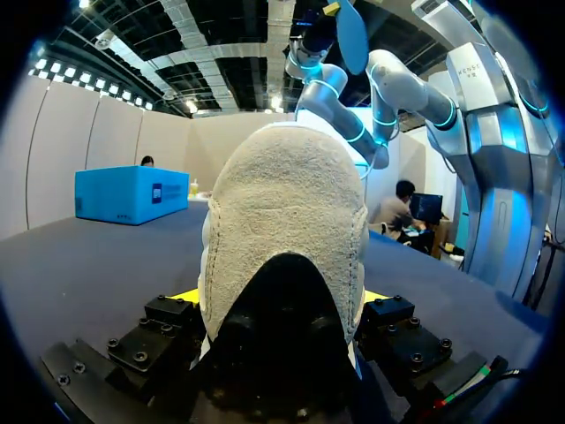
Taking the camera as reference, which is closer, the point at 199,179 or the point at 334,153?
the point at 334,153

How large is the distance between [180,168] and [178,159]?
5.55 inches

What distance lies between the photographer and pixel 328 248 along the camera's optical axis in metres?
0.06

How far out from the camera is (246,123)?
2272 mm

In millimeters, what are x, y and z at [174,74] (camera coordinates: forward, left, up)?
(3117, 2715, 3599)

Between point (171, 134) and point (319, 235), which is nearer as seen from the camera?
point (319, 235)

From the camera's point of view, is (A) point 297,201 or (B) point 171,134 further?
(B) point 171,134

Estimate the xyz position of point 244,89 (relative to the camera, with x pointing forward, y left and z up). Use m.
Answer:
(4.535, 1.072, 3.746)

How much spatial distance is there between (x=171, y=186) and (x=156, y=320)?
1.896 ft

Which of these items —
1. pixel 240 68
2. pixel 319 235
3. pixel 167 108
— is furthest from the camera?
pixel 167 108

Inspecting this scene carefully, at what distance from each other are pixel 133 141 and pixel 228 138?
1.34 metres

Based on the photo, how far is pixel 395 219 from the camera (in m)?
1.70

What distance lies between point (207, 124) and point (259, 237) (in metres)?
2.88

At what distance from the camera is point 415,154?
7.311 ft

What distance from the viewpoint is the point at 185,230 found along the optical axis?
368mm

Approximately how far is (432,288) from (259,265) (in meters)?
0.24

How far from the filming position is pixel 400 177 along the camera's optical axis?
7.093ft

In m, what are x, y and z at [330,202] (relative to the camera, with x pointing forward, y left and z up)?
(0.063, -0.017, 0.005)

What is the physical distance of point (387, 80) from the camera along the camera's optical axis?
307 millimetres

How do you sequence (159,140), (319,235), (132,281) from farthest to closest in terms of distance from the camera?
(159,140) → (132,281) → (319,235)

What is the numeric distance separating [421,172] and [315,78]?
2885mm

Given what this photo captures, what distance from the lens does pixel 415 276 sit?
8.19 inches

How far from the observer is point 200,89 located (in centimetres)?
409.8
